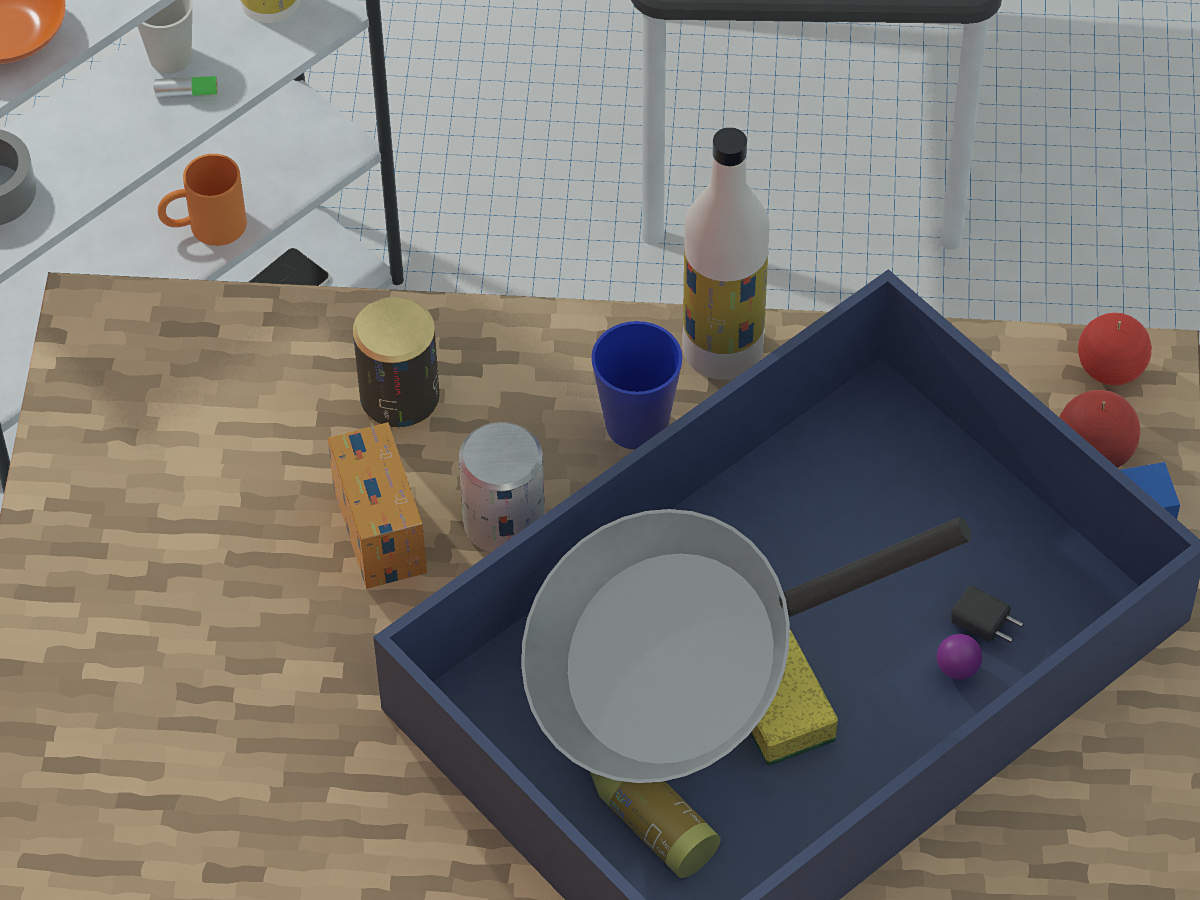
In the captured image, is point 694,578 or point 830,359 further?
point 830,359

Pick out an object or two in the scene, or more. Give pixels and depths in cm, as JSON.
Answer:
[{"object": "charger", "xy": [982, 614], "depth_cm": 317.6}]

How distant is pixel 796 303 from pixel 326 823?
1.608m

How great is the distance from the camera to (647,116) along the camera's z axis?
172.79 inches

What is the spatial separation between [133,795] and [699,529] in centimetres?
54.0

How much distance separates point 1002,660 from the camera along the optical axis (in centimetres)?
317.4

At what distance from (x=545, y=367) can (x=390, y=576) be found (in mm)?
275

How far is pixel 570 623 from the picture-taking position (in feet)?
10.207

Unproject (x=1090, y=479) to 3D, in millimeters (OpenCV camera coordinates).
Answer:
(433, 26, 3178)

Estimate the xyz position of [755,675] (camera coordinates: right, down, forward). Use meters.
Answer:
(0.131, 0.191, 3.042)

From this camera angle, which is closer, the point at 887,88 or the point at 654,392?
the point at 654,392

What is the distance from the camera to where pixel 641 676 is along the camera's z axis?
3078 mm

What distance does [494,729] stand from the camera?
3137 mm

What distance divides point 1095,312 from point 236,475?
1.569m

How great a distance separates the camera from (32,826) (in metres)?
3.089

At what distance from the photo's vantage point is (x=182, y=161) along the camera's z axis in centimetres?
434.4

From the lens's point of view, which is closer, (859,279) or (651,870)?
(651,870)

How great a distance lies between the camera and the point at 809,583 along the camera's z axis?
300.5cm
